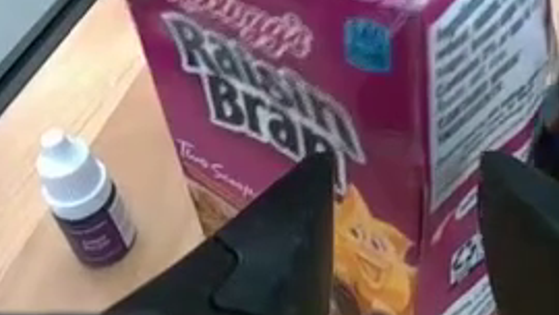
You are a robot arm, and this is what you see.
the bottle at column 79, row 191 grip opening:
1.8 cm
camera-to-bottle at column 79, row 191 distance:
18.4 cm
